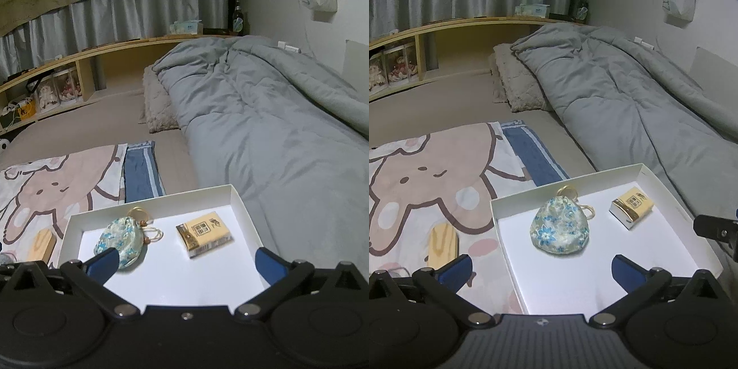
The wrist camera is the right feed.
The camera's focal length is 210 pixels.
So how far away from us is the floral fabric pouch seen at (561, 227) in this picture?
It's roughly 31.3 centimetres from the lens.
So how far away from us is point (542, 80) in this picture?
It's roughly 62.8 centimetres from the lens.
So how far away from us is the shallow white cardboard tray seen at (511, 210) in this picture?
It's roughly 34.3 centimetres from the lens.
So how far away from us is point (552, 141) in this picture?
It's roughly 58.1 centimetres from the lens.
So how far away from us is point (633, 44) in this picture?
It's roughly 64.0 centimetres from the lens.
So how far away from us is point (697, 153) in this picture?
It's roughly 36.2 centimetres from the lens.
